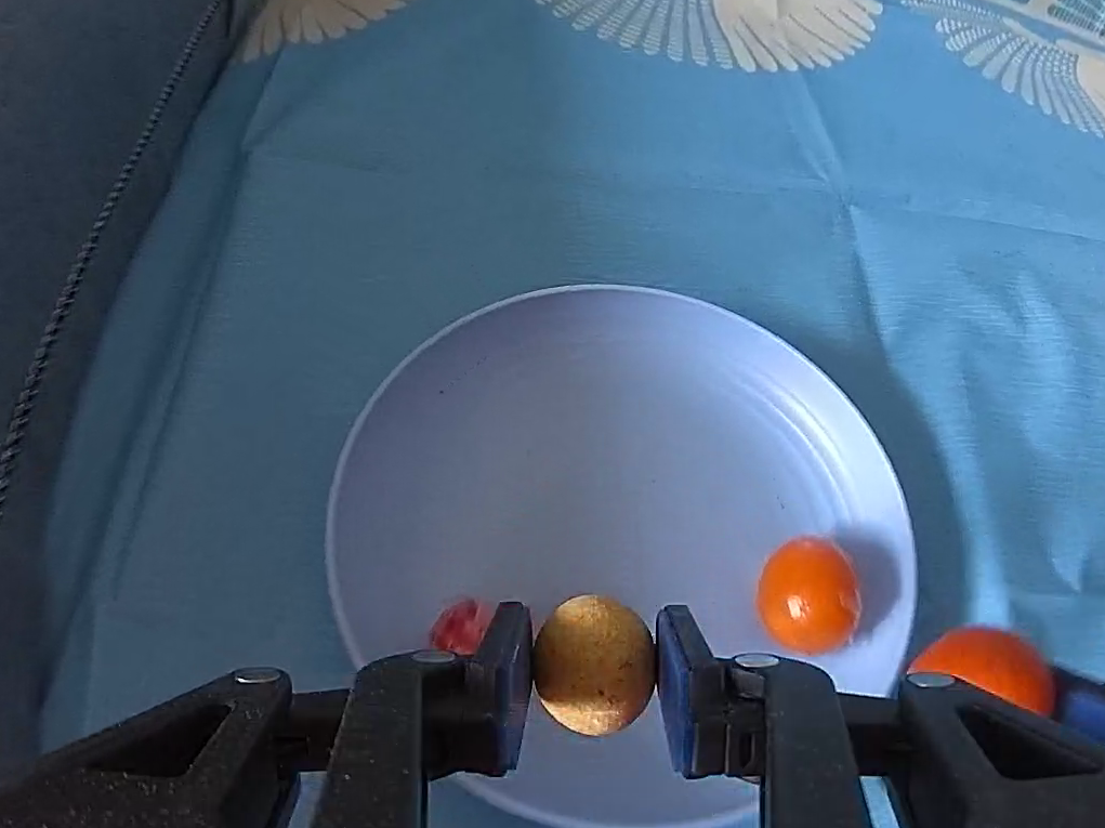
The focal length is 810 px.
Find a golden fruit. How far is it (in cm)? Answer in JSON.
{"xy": [594, 680], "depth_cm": 13.0}
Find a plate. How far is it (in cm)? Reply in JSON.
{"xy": [621, 377], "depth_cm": 29.8}
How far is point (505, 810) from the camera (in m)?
0.20
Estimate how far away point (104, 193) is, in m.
0.28
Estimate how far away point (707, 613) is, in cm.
25.9
